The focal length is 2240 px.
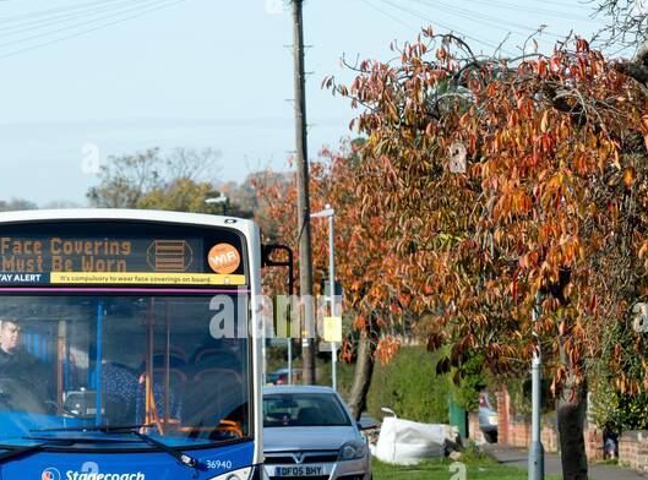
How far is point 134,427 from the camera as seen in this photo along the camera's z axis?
1783 cm

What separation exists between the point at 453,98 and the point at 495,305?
227 cm

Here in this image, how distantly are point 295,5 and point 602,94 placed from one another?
26.0m

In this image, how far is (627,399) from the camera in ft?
128

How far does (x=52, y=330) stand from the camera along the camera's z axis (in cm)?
1801

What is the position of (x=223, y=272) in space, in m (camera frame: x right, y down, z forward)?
(-0.82, 0.26, 18.21)

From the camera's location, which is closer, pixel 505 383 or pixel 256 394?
pixel 256 394

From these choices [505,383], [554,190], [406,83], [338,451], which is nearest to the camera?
[554,190]

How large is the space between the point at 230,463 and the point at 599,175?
374 cm

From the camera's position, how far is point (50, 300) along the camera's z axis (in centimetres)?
1812

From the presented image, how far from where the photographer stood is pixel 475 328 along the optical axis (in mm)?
21900

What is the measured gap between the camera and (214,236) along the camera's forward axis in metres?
18.3

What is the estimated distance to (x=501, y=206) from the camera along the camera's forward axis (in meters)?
16.7

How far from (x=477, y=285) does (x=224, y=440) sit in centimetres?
417

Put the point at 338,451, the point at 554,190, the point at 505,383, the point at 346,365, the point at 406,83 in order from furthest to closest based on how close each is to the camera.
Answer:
the point at 346,365 > the point at 505,383 > the point at 338,451 > the point at 406,83 > the point at 554,190

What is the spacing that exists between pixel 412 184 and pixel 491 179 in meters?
4.60

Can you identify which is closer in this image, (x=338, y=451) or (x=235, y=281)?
(x=235, y=281)

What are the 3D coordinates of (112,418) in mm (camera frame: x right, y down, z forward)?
(-1697, 1425, 17867)

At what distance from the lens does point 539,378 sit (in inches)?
1054

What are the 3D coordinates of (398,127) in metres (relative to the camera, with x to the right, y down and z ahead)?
(0.69, -1.04, 20.87)

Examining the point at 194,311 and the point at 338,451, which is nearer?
the point at 194,311

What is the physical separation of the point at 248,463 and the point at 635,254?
3.64 meters

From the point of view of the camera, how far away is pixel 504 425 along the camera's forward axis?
183 feet
